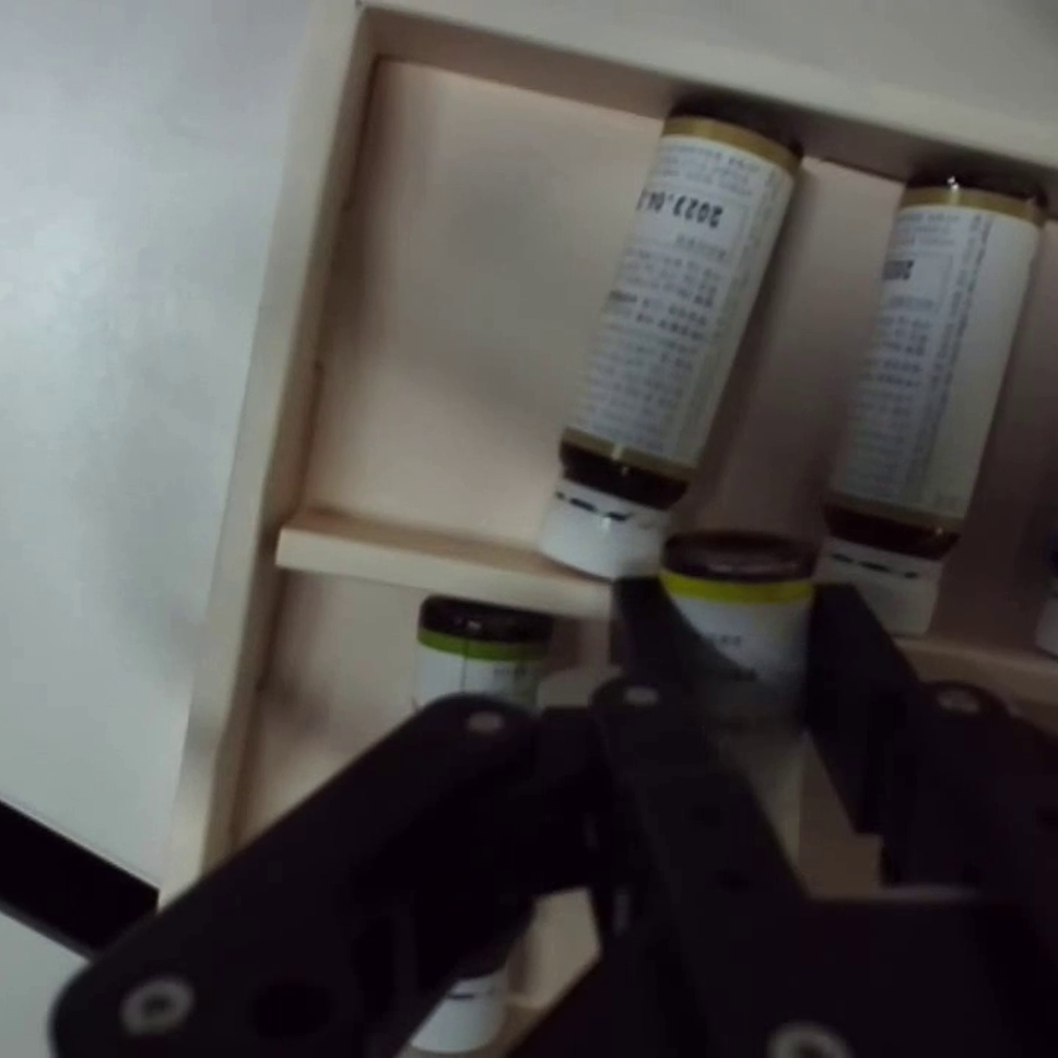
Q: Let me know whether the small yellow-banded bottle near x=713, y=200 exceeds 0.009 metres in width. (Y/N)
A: Y
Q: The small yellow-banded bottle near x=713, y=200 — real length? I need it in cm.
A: approx. 7.9 centimetres
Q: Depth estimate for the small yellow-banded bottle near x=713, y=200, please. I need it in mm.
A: approx. 170 millimetres
